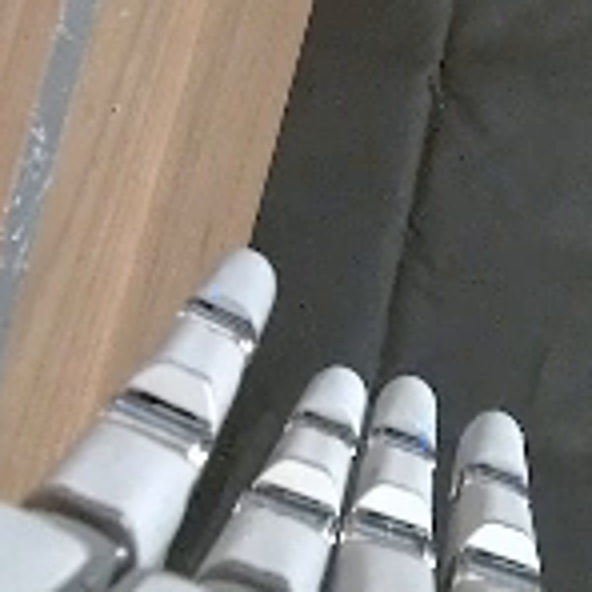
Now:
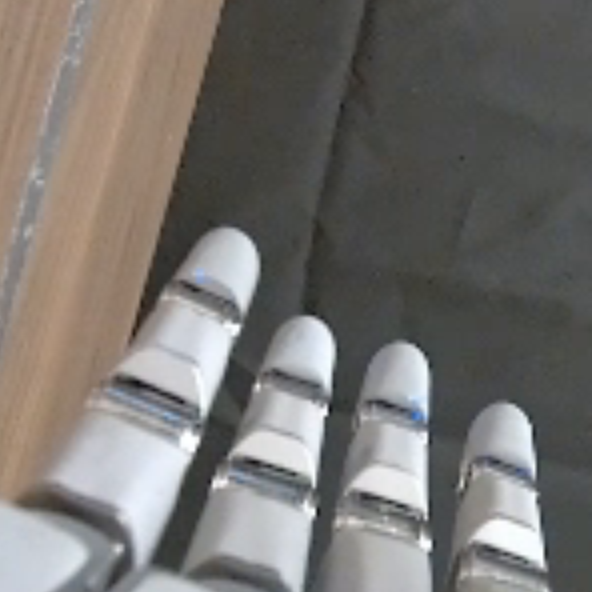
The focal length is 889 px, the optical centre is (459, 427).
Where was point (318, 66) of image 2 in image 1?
[371, 224]
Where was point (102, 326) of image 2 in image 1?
hidden
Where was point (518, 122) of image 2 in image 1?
out of view
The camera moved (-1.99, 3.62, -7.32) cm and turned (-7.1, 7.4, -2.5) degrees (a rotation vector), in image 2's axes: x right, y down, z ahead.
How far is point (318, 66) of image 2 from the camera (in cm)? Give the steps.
In image 1: (371, 224)
Lens distortion: small, but non-square pixels can throw off triangulation
Depth ≈ 55.0 cm
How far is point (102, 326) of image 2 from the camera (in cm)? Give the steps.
In image 1: hidden, so can't triangulate
Depth ≈ 43.9 cm
